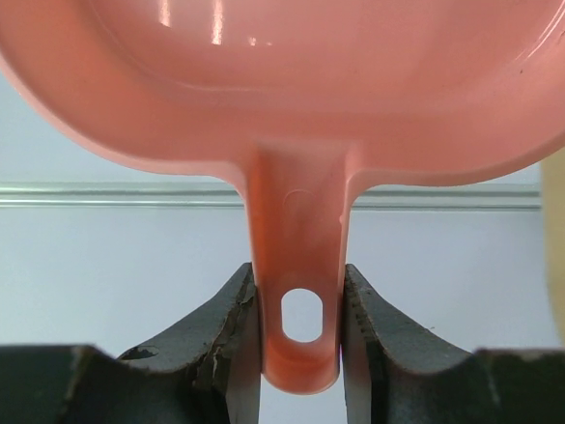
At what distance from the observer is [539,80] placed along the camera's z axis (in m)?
0.109

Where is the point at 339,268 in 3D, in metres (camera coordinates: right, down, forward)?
(0.017, 0.016, 0.119)

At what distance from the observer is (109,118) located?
11.5 cm

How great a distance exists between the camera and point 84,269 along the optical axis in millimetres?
587

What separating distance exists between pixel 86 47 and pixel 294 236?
78 mm

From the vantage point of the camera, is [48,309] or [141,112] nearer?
[141,112]

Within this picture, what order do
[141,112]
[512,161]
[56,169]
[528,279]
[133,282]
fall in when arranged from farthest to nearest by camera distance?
[56,169], [133,282], [528,279], [141,112], [512,161]

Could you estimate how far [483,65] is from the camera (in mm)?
118

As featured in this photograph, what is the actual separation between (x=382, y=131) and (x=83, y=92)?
0.265ft

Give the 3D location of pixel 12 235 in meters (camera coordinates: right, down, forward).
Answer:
(-0.386, 0.034, 0.629)

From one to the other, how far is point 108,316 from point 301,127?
0.514 metres

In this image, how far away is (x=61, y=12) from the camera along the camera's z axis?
11.6cm

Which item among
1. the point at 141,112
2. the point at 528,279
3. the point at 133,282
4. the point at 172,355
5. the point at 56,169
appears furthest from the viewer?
the point at 56,169

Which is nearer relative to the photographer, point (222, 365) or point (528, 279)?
point (222, 365)

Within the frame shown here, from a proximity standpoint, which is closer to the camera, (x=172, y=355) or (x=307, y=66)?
(x=172, y=355)

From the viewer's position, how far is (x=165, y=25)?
0.126 metres

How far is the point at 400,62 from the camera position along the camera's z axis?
12.2 centimetres

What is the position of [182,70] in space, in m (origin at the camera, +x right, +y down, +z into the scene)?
(-0.030, -0.043, 0.131)

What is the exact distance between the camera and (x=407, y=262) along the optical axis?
522mm

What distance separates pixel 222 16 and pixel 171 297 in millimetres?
474

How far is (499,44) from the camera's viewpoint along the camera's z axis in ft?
0.378

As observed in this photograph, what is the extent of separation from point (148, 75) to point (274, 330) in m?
0.086

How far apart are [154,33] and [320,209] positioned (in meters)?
0.072
